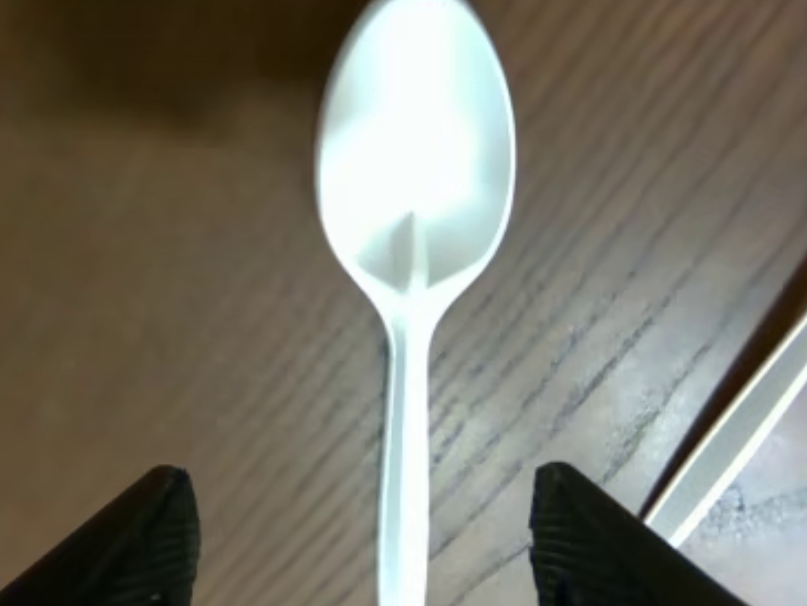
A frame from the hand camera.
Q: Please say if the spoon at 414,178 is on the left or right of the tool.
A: right
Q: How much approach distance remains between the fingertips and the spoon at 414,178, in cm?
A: 6.2
